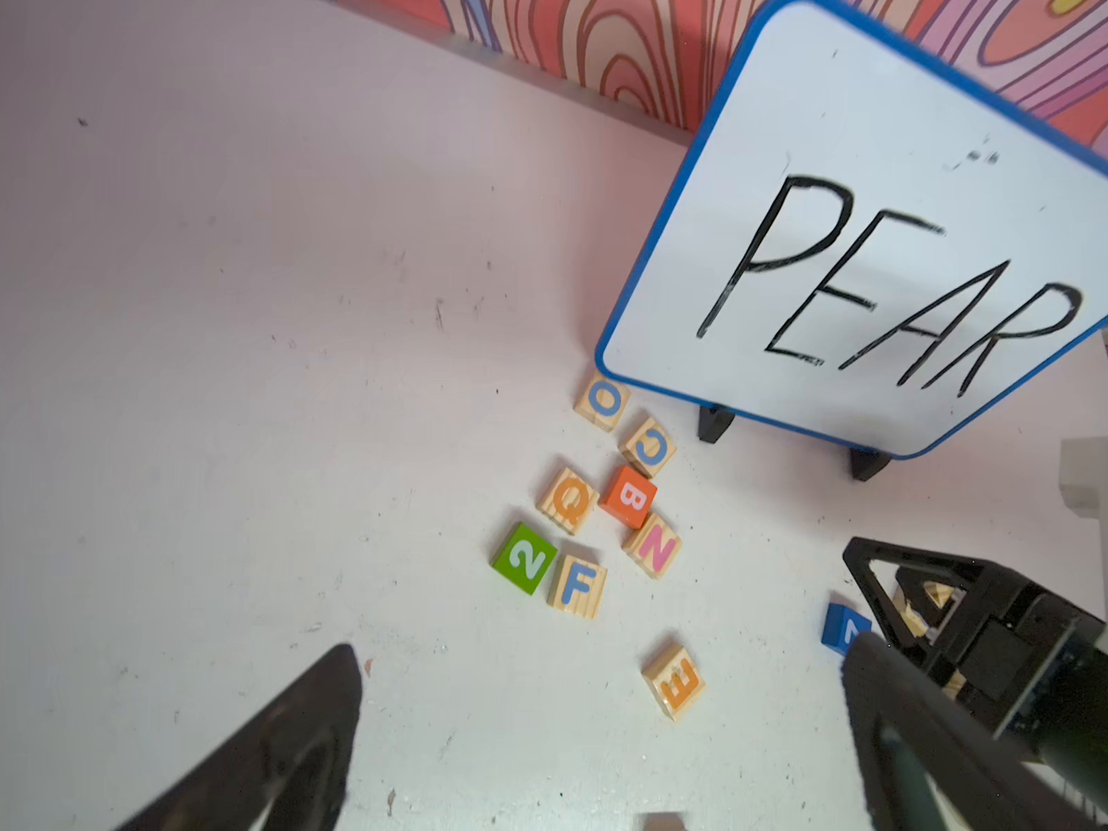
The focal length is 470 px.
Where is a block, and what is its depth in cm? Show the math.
Location: (523, 558)
Endpoints: (504, 543), (546, 572)
Span in the image = √((546 - 504)² + (572 - 543)²) = 51 px
Actual span ≈ 3.0 cm
Distance = focal length · actual span / span in the image = 470 · 3.0 / 51 = 27.6 cm
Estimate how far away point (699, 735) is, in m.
0.31
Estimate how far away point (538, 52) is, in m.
0.40
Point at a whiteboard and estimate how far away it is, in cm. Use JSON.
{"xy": [893, 244], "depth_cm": 25.9}
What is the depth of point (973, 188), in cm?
23.8
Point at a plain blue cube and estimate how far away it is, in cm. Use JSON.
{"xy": [838, 627], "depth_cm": 34.8}
